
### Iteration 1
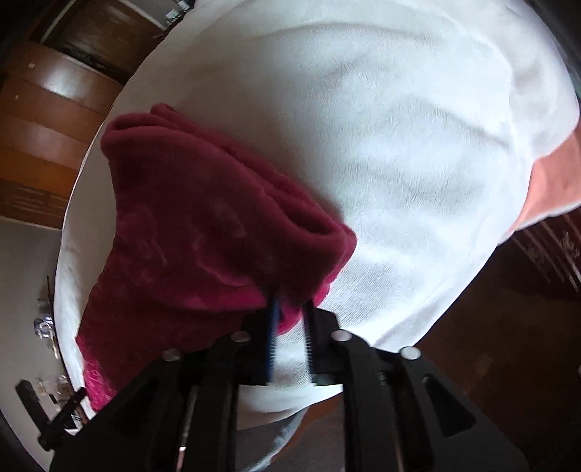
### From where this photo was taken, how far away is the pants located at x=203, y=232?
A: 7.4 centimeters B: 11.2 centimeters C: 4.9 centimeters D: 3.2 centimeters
B

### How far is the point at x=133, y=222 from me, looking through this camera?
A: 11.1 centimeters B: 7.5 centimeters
A


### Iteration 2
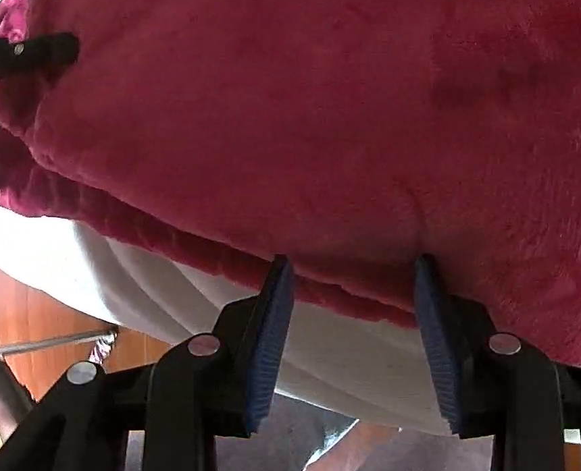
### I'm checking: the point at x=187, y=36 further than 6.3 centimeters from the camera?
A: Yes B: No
A

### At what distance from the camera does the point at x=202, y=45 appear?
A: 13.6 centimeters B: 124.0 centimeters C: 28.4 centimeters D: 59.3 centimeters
A

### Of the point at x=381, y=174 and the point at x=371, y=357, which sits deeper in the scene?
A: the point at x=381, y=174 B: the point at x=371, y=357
B

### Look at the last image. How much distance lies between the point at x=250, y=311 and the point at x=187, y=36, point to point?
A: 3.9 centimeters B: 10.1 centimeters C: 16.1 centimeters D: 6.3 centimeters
B

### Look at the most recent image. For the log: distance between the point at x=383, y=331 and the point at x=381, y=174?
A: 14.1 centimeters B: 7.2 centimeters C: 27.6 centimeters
B

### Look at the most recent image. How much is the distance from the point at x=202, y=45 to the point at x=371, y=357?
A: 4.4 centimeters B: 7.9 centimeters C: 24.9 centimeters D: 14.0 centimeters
D

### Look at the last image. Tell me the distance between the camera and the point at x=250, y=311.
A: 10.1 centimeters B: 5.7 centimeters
A

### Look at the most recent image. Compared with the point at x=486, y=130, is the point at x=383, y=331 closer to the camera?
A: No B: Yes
A

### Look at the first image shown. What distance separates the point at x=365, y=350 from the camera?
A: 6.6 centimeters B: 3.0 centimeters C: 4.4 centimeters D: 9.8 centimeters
A

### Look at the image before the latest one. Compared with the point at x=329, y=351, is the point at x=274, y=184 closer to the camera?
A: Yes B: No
B

